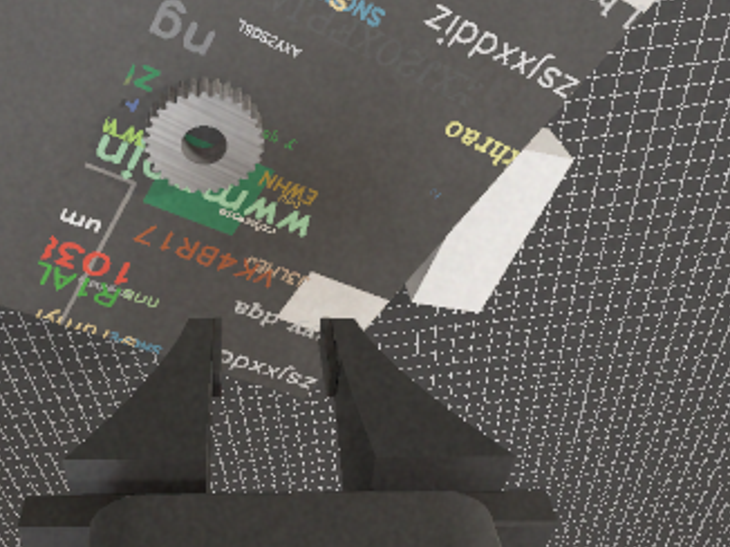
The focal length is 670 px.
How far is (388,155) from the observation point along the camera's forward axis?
0.695 ft

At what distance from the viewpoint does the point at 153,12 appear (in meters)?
0.16

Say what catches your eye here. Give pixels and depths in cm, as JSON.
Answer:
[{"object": "gear", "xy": [198, 160], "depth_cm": 19.0}, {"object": "block", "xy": [491, 229], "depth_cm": 29.7}]

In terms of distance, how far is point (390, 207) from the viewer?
22.7cm

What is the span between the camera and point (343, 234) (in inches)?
9.10

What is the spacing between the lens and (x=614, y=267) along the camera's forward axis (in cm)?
36.3

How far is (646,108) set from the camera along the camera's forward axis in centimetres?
29.7
